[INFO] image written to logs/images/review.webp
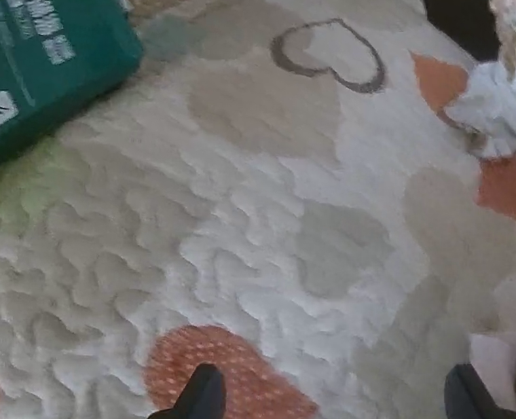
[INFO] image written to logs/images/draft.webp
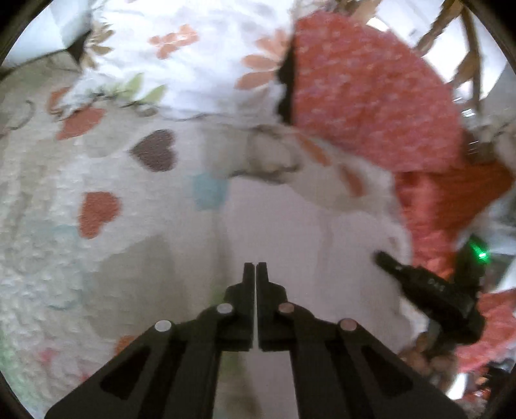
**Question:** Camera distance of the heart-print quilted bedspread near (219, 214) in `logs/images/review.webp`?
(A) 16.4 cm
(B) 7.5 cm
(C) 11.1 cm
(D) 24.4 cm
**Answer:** D

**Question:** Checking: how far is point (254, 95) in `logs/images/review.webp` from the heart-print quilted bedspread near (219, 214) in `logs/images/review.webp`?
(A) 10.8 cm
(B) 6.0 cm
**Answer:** A

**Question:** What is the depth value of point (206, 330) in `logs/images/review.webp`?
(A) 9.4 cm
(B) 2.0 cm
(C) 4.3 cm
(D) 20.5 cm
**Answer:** D

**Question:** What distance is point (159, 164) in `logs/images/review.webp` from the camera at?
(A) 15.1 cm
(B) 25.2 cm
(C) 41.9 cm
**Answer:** B

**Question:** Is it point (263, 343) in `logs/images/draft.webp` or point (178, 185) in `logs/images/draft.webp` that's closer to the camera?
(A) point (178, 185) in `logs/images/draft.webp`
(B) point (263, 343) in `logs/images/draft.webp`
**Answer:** B

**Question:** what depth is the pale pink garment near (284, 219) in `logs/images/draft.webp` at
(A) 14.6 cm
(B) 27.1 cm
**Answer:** B

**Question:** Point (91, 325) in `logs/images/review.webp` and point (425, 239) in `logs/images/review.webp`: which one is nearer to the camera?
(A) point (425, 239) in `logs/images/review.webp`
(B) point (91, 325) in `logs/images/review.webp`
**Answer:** B

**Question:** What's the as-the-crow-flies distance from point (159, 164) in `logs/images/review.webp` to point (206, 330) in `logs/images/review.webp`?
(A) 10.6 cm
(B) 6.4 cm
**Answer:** A

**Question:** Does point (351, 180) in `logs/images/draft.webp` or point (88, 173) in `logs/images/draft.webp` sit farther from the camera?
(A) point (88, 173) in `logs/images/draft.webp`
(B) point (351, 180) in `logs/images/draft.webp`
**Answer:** B

